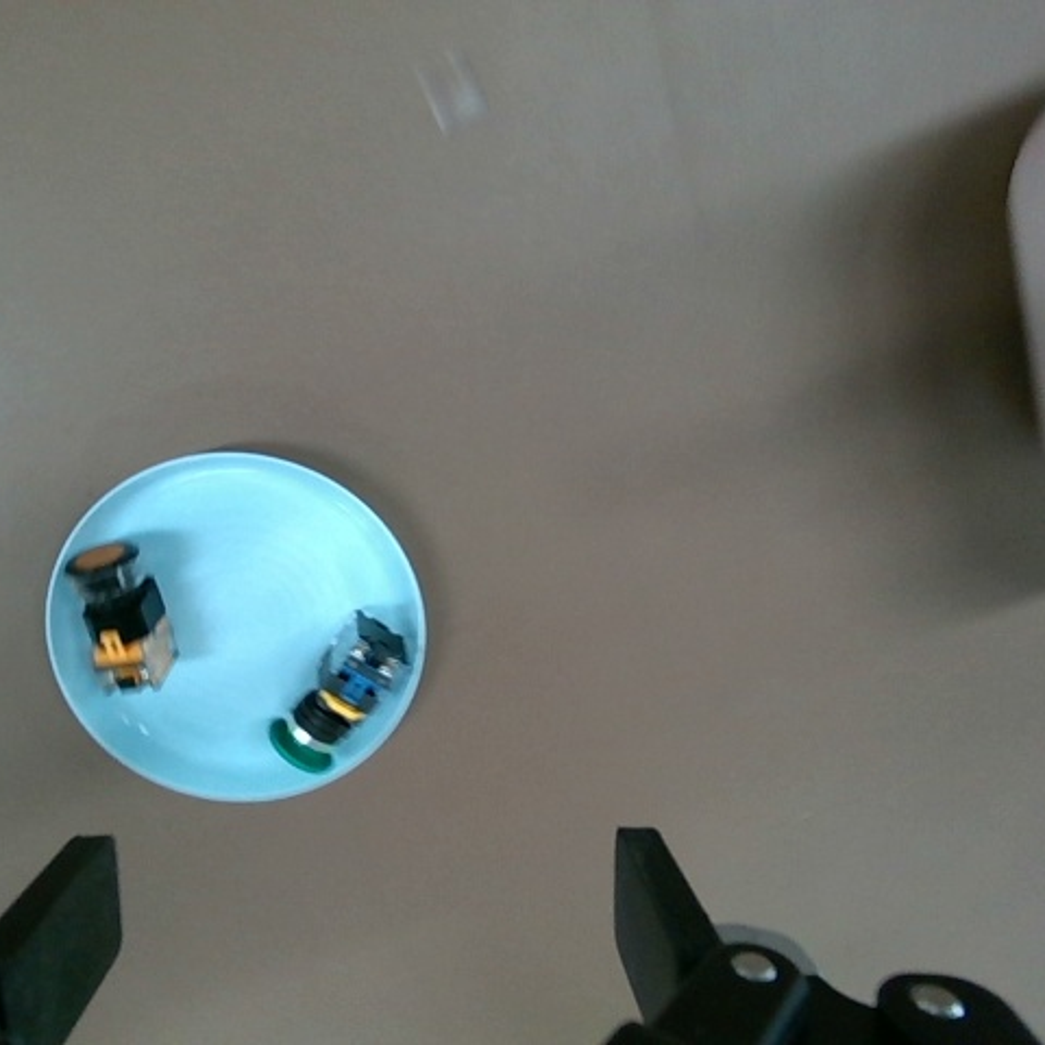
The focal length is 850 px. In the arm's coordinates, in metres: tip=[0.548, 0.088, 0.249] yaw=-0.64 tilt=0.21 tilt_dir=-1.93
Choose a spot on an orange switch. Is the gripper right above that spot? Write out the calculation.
Orange switch: pixel (118, 621)
Where the gripper would land: (371, 512)
Offset right in the image ≈ -0.120 m
Offset up in the image ≈ -0.043 m
Image right, in the arm's axes = (cos(yaw), sin(yaw)) = (cos(-0.64), sin(-0.64)) = (0.802, -0.597)
Image up, in the arm's axes = (-sin(yaw), cos(yaw)) = (0.597, 0.802)
Move = offset right × image right + offset up × image up = -0.120 × (0.802, -0.597) + (-0.043) × (0.597, 0.802) = (-0.122, 0.037) m
Goal = tip + move = (0.548, 0.088) + (-0.122, 0.037) = (0.426, 0.125) m
Distance to move = √((-0.122)² + 0.037²) = 0.127 m
Lined up (within 0.02 m)? 0.127 ≥ 0.02, so no
